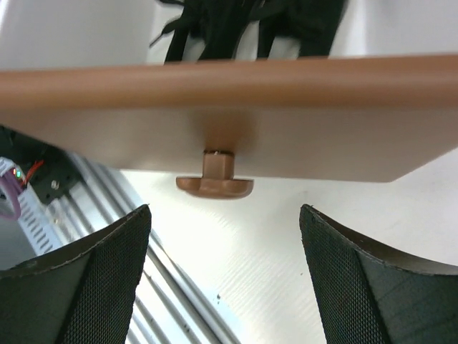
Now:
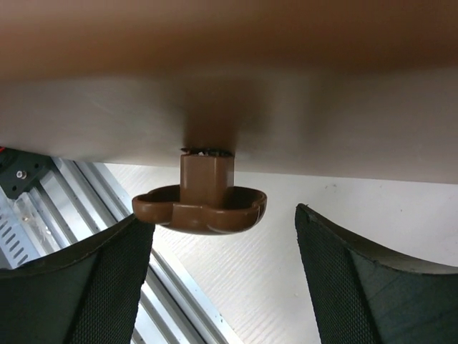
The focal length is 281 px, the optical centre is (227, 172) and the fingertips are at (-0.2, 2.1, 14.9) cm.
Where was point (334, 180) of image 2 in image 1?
[306, 189]
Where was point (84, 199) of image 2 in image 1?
[107, 205]
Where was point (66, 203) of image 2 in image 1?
[91, 209]
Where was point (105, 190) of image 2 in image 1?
[123, 199]
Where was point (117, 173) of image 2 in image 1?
[135, 184]
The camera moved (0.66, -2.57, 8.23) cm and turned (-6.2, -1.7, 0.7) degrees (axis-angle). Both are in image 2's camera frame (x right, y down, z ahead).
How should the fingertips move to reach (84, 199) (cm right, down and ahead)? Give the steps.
Match in image 1: (107, 205)
Lens distortion: small
With the camera's turn undone = (107, 205) rotated by (6.2, 1.7, -0.7) degrees = (118, 176)
Shift in x = 118 - 84 = 34 px
Pixels from centre = 118 - 227 = -109 px
Depth = (focal length * move right - pixels from centre * move ahead) / shift = (281 * 0.66 - (-109) * 8.23) / 34 = (185.46 - (-897.07)) / 34 = 1082.53 / 34 = 31.8 cm
Right of the camera = (x - centre x) * depth / focal length = (84 - 227) * 31.8 / 281 = -16.2 cm
Down from the camera = (y - centre y) * depth / focal length = (199 - 172) * 31.8 / 281 = 3.1 cm
From the fingertips = (right, down, depth) - fingertips = (-16.2, 3.1, 31.8) - (-0.2, 2.1, 14.9) = (-16.0, 1.0, 16.9) cm
Between the fingers? no
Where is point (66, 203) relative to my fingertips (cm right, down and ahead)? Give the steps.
Match in image 1: (91, 209)
Lens distortion: small
With the camera's turn undone = (91, 209) rotated by (6.2, 1.7, -0.7) degrees = (103, 180)
Shift in x = 103 - 66 = 37 px
Pixels from centre = 103 - 227 = -124 px
Depth = (focal length * move right - pixels from centre * move ahead) / shift = (281 * 0.66 - (-124) * 8.23) / 37 = (185.46 - (-1020.52)) / 37 = 1205.98 / 37 = 32.6 cm
Right of the camera: about -18.9 cm
Down from the camera: about 3.6 cm
From the fingertips = (right, down, depth) - fingertips = (-18.9, 3.6, 32.6) - (-0.2, 2.1, 14.9) = (-18.7, 1.5, 17.7) cm
Between the fingers? no
